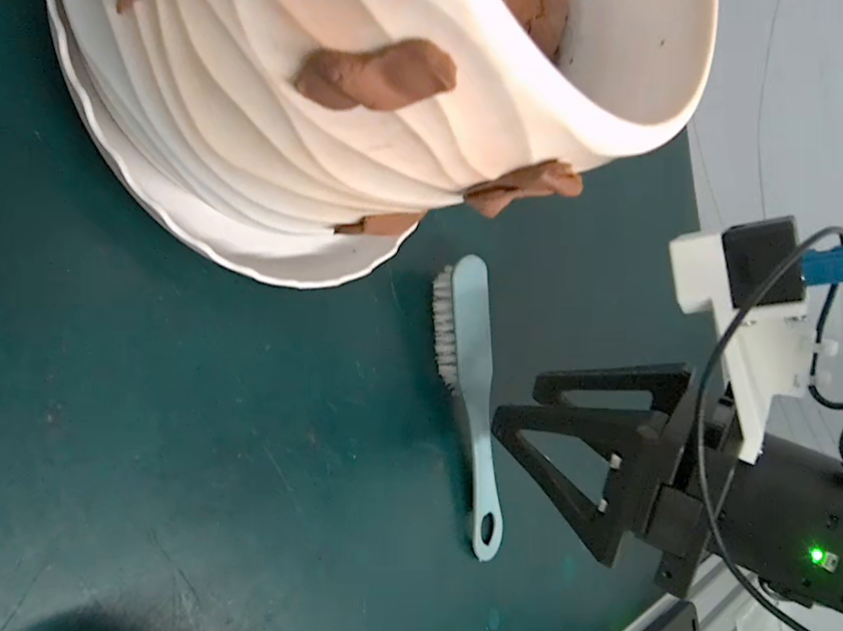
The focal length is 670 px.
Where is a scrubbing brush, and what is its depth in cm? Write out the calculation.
Position in the image: (460, 293)
Edges: (458, 261), (476, 557)
Apparent size = √((476 − 458)² + (557 − 261)²) = 297 px
Real size ≈ 15.4 cm
Distance = focal length × real size ÷ apparent size = 670 × 15.4 ÷ 297 = 34.7 cm
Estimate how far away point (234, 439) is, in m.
0.28
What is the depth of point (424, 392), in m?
0.36
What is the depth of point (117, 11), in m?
0.20
